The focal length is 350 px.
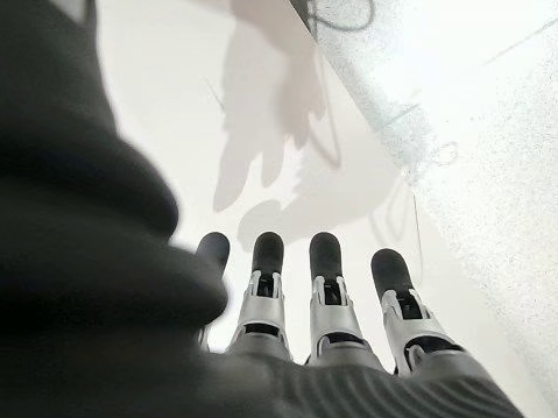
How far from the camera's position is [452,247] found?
61.4 centimetres

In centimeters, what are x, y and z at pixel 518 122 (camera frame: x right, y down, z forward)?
(34.6, -12.3, 53.0)

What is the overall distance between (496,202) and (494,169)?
0.054 meters

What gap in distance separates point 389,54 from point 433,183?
0.211 meters

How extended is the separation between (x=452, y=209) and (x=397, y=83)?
22.3 cm

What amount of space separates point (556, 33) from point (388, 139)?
9.38 inches

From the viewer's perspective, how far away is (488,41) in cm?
50.2

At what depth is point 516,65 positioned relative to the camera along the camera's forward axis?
0.505 m

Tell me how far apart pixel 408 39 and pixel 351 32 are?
0.263 feet

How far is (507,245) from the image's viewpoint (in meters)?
0.592

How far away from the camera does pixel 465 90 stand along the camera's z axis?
20.83 inches

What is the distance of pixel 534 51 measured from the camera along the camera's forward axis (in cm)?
49.5

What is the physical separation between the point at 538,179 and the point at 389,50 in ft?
0.982

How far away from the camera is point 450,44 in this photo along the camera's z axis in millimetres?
512

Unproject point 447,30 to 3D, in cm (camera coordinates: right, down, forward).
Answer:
(23.0, -24.2, 50.6)

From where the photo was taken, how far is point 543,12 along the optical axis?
477 millimetres

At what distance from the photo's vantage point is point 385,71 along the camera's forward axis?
1.768 ft

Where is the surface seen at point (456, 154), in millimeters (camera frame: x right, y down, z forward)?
(273, -84, 561)
